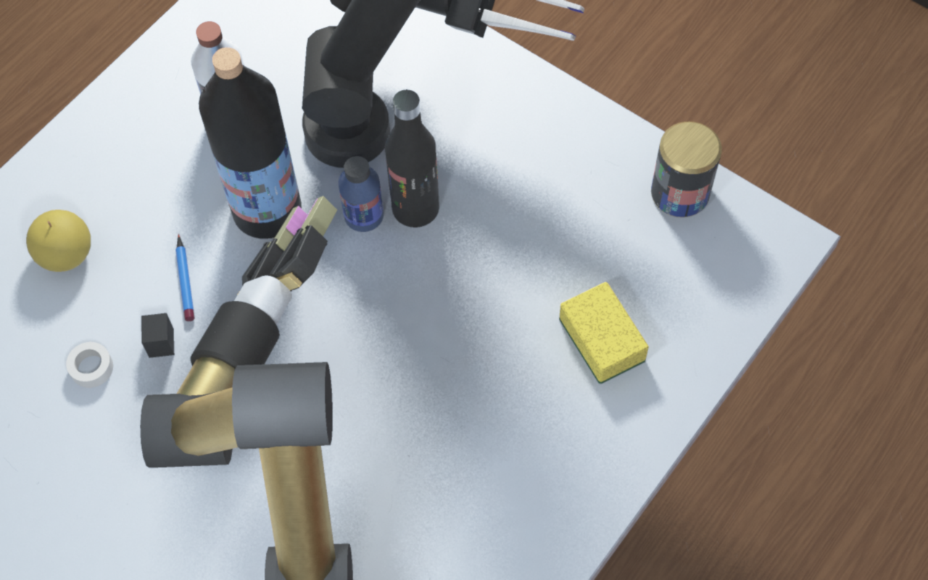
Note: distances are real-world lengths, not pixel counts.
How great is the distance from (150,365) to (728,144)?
129.5 centimetres

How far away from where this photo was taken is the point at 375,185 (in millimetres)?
1691

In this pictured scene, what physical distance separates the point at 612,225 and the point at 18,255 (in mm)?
739

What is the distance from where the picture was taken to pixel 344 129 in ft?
5.775

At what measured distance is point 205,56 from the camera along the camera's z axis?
169.3cm

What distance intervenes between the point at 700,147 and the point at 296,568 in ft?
2.351

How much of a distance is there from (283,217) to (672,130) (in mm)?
483

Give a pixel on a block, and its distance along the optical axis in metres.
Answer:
[157,335], 1.648 metres

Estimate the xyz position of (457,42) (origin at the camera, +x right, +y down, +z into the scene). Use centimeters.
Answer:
(-0.9, -33.2, 189.0)

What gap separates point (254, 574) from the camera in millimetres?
1558

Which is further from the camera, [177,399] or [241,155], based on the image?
[241,155]

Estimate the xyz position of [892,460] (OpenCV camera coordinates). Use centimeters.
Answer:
(69.7, 27.8, 229.5)

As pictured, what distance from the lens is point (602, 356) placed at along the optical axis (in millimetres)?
1629

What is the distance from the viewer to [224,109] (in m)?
1.532

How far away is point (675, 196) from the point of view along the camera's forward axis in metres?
1.715

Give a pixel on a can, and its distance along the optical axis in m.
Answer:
[685, 169], 1.664 m

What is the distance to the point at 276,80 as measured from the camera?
6.119ft

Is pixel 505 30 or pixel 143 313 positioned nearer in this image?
pixel 143 313

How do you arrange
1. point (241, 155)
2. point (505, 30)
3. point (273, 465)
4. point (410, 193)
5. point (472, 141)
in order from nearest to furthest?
point (273, 465) → point (241, 155) → point (410, 193) → point (472, 141) → point (505, 30)
